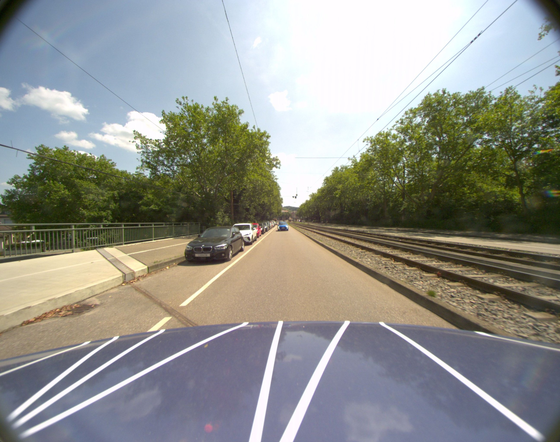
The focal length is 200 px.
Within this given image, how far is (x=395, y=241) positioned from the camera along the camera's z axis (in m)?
11.8

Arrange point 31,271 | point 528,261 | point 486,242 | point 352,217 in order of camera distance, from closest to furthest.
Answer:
1. point 31,271
2. point 528,261
3. point 486,242
4. point 352,217

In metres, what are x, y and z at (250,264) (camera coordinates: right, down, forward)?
(-1.21, 1.65, 7.86)

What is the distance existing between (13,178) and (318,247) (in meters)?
54.5

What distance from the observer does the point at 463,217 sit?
22.8 m

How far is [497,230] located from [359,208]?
3478 cm

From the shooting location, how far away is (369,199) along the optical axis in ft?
165

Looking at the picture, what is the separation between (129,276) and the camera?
5.58 meters

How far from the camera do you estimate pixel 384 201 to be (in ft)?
144

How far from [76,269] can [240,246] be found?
6149mm

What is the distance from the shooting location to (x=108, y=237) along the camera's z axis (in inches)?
595

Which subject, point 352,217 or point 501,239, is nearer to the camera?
point 501,239

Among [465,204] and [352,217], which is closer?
[465,204]

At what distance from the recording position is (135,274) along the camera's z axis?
5.76 metres

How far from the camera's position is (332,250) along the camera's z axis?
9.71 m

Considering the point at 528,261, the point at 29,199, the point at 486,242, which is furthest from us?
the point at 29,199

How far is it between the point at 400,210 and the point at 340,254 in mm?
33643

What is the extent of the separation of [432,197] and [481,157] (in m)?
10.8

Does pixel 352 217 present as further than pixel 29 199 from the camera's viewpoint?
Yes

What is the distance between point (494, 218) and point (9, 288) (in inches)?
1230

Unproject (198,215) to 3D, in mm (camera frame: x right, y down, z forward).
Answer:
(-9648, -880, 22813)

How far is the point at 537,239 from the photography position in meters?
13.1

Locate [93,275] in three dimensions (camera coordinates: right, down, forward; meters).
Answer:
(-5.38, 1.49, 5.64)
